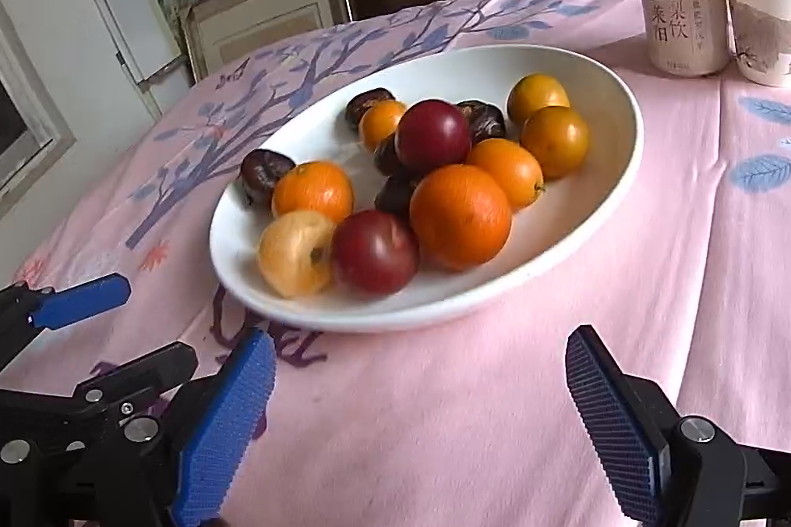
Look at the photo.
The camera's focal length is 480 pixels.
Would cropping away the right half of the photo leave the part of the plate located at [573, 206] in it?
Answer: No.
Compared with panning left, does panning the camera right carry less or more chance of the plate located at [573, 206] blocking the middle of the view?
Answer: More.
